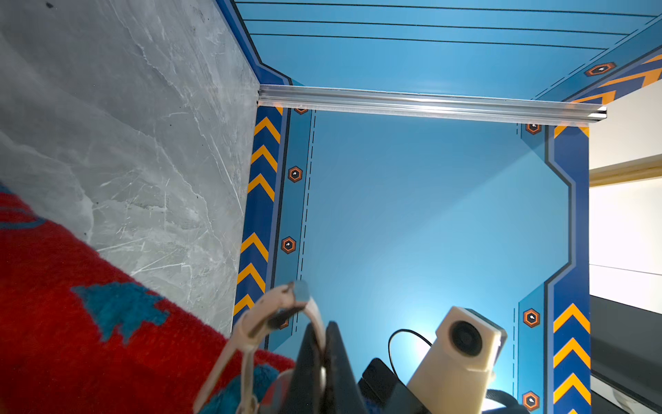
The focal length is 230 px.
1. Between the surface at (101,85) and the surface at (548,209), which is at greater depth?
The surface at (548,209)
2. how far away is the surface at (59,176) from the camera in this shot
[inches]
Approx. 7.7 inches
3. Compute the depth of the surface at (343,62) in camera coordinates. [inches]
Approx. 22.5 inches
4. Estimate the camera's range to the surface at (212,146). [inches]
Approx. 16.7 inches
